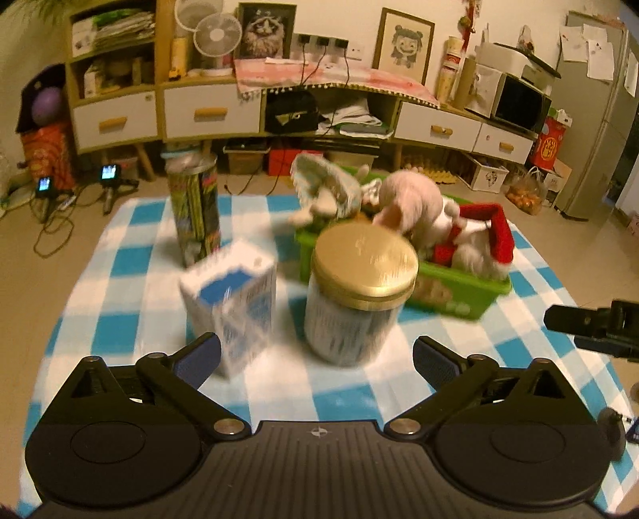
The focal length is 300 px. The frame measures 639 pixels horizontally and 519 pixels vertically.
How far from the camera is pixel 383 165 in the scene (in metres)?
1.33

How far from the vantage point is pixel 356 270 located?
0.20 meters

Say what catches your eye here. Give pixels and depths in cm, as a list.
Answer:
- can (196, 216): 27.4 cm
- carton (236, 304): 19.2 cm
- pink plush toy (411, 200): 26.2 cm
- jar (352, 319): 21.3 cm

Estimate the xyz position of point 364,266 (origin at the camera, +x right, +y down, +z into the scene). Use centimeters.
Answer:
(3.2, -0.2, 20.8)

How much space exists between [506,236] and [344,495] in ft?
0.96

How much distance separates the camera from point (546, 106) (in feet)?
3.49

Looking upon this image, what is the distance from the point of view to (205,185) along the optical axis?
0.26 metres

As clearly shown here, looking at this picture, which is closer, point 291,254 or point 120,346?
point 120,346

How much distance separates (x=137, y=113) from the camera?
0.81 meters

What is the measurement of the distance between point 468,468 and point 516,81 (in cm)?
157.9

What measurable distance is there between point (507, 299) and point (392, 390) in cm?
23.4

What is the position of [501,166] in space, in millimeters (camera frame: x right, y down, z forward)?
(1008, -568, 1353)

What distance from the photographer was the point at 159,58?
719 mm

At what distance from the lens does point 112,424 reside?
0.05m

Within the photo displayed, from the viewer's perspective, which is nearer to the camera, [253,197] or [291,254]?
[291,254]

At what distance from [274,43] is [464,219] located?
3.835 feet

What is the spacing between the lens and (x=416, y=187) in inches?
10.75
